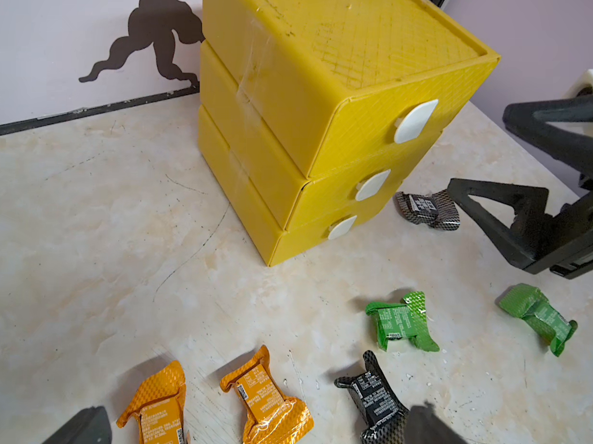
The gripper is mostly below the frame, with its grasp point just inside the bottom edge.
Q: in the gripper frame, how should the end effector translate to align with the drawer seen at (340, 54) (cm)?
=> right by 6.6 centimeters / up by 9.8 centimeters
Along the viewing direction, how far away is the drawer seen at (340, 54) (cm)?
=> 23.5 centimeters
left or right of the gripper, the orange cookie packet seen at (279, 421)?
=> right
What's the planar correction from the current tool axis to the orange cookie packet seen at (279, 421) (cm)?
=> right by 2.9 centimeters / down by 18.8 centimeters
